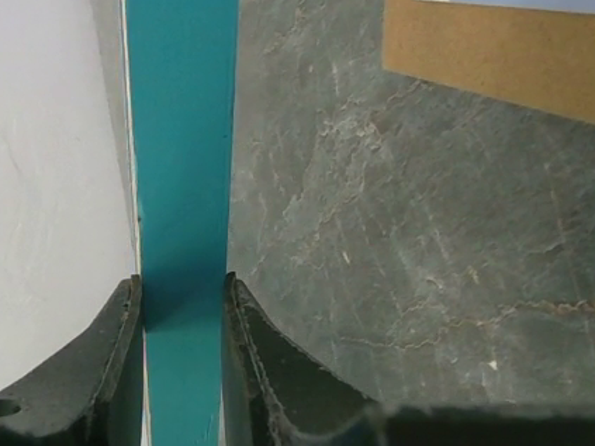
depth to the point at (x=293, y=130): 267 mm
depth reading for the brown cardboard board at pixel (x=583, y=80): 127 mm
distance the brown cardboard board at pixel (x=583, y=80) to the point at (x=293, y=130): 152 mm
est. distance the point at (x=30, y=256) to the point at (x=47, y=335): 118 mm
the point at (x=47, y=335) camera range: 840 mm
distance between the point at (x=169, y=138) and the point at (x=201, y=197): 14 mm
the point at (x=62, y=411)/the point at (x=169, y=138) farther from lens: the point at (x=169, y=138)
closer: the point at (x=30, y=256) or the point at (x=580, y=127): the point at (x=580, y=127)
